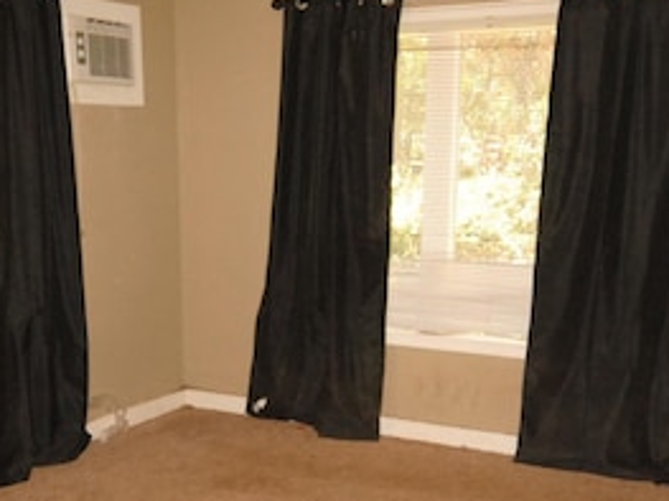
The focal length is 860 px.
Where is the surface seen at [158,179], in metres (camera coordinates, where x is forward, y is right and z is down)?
(4.45, -0.90, -0.35)

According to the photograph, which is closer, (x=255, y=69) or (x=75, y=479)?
(x=75, y=479)

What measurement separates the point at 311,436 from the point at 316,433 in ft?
0.10

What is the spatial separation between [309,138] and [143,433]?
5.42 feet

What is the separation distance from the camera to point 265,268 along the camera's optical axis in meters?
4.43

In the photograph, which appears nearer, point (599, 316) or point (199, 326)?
point (599, 316)

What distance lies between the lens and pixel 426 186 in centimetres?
409

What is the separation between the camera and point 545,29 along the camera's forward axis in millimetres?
3827

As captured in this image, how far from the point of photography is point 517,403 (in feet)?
12.9

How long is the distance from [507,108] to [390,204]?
2.16 ft

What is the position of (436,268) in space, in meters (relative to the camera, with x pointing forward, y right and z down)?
(4.11, 0.47, 0.09)

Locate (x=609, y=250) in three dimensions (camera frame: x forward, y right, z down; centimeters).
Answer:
(364, 113, 1)

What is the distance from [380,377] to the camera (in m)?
4.10

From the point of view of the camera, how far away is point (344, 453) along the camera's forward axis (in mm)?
3928

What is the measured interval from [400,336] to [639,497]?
51.5 inches

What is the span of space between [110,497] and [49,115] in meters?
1.60

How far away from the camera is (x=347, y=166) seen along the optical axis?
161 inches

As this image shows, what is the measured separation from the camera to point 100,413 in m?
4.08

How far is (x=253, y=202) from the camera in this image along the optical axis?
446 cm

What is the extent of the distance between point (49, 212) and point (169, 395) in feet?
4.51

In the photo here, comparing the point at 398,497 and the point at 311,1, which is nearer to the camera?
the point at 398,497
